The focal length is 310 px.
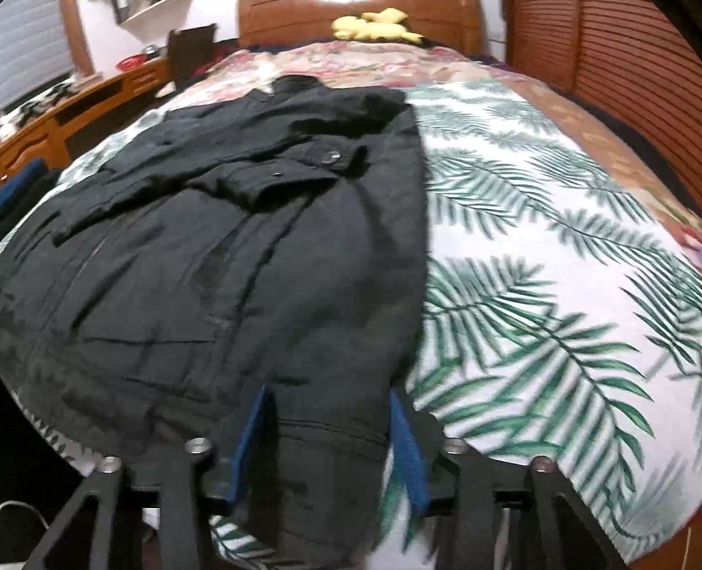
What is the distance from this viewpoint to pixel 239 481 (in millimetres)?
63

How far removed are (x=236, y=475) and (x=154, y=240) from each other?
0.197m

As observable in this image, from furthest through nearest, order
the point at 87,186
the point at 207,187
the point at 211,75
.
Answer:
1. the point at 211,75
2. the point at 87,186
3. the point at 207,187

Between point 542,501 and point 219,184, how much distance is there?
28.0cm

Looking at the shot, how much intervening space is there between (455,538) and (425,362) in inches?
3.69

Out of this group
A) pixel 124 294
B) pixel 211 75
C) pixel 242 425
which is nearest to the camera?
pixel 242 425

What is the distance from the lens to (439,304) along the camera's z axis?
15.8 centimetres

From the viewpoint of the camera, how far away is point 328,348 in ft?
0.440

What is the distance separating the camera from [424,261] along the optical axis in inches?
6.86

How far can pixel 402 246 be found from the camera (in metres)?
0.180

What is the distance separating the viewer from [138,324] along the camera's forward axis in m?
0.143

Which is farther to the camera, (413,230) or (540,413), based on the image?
(413,230)

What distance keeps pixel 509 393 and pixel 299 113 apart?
1.071ft

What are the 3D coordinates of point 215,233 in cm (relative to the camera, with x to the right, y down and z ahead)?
(-9.2, -3.7, 19.7)

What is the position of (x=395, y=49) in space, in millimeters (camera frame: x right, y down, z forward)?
(246, -1172, 1201)

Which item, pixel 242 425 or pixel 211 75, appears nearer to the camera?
pixel 242 425

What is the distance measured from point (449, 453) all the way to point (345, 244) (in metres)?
0.130

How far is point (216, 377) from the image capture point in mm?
126

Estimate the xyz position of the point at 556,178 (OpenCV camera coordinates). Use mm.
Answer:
(205, -109, 247)

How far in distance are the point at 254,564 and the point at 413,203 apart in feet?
0.739

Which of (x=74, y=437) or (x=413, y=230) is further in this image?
(x=413, y=230)

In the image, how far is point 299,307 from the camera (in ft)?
0.480

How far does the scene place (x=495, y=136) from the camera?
0.338m
